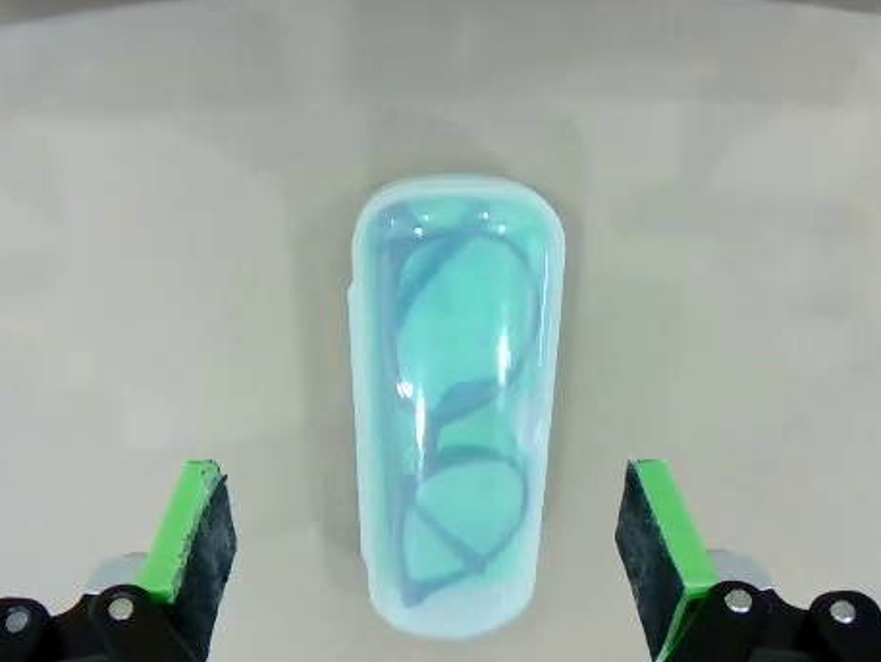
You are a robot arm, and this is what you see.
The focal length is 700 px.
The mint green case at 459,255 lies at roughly 20 centimeters from the camera.
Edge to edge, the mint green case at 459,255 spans 6 centimeters.
